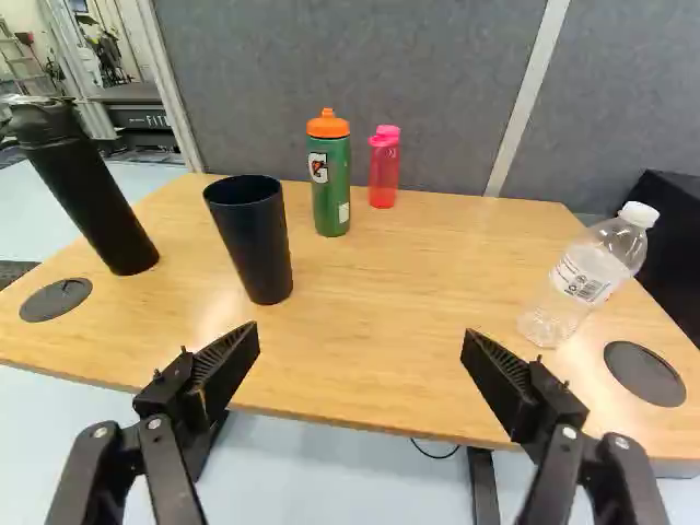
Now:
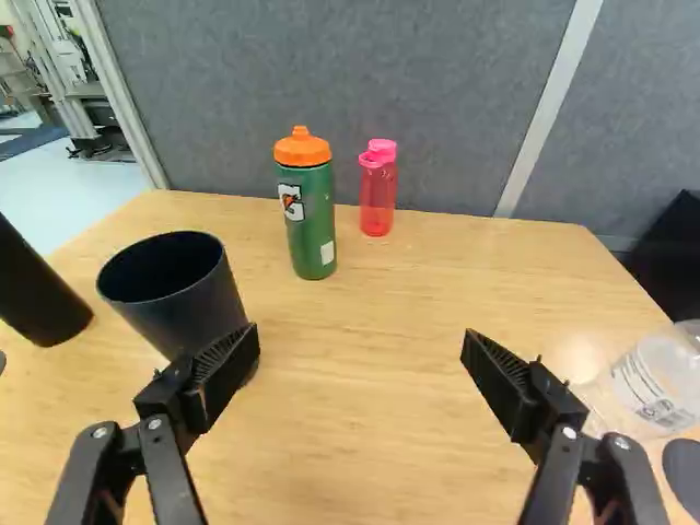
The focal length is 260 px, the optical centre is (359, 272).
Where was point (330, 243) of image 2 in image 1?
[347, 204]
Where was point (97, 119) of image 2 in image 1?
[117, 121]
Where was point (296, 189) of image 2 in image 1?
[323, 156]
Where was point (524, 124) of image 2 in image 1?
[506, 115]
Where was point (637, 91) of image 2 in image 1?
[599, 86]
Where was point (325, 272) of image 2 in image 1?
[341, 230]
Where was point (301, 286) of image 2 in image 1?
[321, 242]
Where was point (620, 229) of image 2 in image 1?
[594, 206]
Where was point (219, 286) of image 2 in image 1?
[278, 207]
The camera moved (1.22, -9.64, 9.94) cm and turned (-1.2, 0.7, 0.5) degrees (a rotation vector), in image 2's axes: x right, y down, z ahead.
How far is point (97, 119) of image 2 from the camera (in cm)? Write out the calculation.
In image 1: (117, 121)
Lens distortion: too large to triangulate
Estimated depth ≈ 243.0 cm
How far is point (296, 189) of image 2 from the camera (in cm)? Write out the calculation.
In image 1: (323, 156)
Lens distortion: small
Corrected for the turn = (323, 156) rotated by (1.2, -0.7, -0.5) degrees = (318, 150)
Shift in y = 150 - 189 = -39 px
Pixels from centre = 150 - 272 = -122 px
Depth = (focal length × move down - pixels from centre × move ahead) / shift = (260 × (-9.64) - (-122) × 9.94) / (-39) = (-2506.4 - (-1212.68)) / (-39) = -1293.72 / (-39) = 33.2 cm
